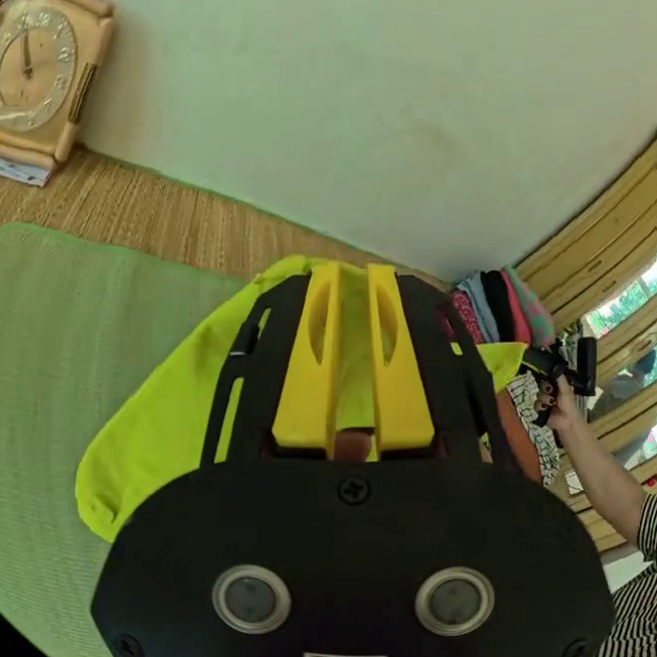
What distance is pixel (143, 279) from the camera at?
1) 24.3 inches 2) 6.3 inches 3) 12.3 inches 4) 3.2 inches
1) 24.3 inches

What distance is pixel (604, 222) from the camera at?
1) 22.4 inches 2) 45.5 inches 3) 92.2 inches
2) 45.5 inches

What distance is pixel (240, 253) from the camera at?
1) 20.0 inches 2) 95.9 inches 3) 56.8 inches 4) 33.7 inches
4) 33.7 inches

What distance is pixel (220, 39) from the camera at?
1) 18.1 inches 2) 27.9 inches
1) 18.1 inches

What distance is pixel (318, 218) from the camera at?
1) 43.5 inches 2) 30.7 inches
1) 43.5 inches

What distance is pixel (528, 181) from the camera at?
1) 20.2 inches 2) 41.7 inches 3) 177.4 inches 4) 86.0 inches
2) 41.7 inches

